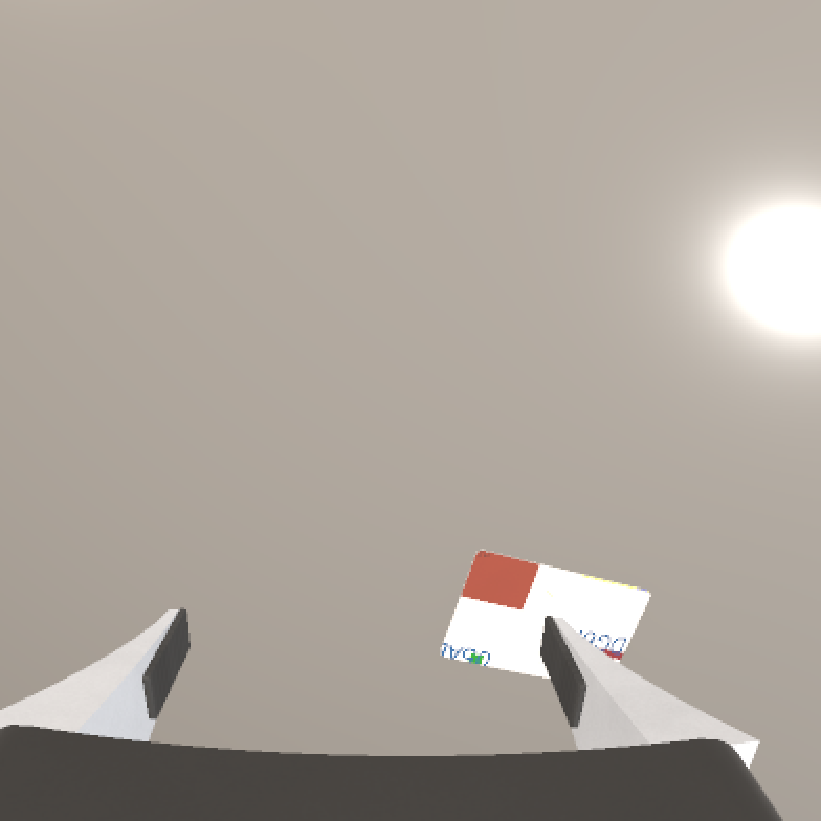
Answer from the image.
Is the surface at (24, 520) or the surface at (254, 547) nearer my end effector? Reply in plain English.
Should be the surface at (254, 547).
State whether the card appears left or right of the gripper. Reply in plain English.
right
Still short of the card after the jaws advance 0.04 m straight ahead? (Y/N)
Y.
